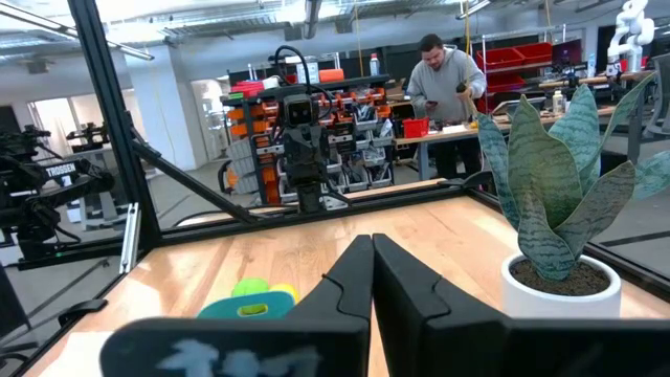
Question: What's the depth to the point at [235, 28]? Tell me briefly.
Answer: Close to 198.9 inches.

Question: For this image, determine the depth of the point at [30, 241]. Tell me briefly.
Answer: It's roughly 28.3 inches from the lens.

Question: the point at [138, 61] further than 100 inches from cam
(Y/N)
Answer: Y.

Question: What's the z-distance of the point at [626, 241] from the camera? Tell me briefly.
Answer: I'd say 91.8 inches.

Question: From this vantage point, how far off is the point at [544, 312]? Tell me briefly.
Answer: Estimated at 11.7 inches.

Question: The point at [590, 249] further away than the point at [103, 78]? (Y/N)
Answer: N.

